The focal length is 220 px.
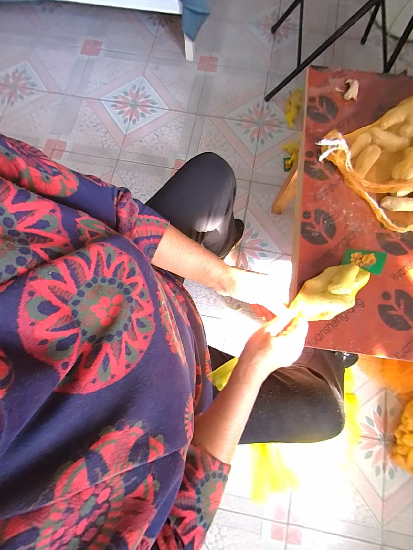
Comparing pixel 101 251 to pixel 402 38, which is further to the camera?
pixel 402 38

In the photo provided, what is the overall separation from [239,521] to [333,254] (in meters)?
0.95

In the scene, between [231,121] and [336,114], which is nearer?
[336,114]

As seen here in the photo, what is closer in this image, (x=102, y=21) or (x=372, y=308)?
(x=372, y=308)

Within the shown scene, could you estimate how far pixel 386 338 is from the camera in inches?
14.78

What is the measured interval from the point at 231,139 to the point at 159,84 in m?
0.48

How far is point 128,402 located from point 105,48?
1697 mm

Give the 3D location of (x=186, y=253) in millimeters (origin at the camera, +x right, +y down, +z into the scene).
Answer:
(-30, -32, 323)

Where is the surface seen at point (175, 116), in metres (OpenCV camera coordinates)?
(-0.149, -0.771, 1.048)

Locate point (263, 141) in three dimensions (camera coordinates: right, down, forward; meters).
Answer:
(0.275, -0.647, 1.044)

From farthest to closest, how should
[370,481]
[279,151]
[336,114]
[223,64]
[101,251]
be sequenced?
[223,64], [279,151], [370,481], [336,114], [101,251]

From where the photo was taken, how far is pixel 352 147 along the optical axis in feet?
1.46

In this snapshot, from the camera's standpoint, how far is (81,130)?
40.29 inches

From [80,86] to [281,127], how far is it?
1.05 m

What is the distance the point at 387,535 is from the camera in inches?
28.86

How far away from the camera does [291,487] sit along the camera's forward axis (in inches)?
29.76

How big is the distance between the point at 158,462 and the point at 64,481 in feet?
0.23

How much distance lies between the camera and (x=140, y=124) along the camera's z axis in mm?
1031

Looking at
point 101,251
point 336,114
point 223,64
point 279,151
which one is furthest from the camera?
point 223,64

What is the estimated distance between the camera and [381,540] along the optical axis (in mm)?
728

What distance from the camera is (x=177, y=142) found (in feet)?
3.34

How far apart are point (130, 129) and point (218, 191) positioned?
2.777 feet

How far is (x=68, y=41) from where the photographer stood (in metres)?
1.17
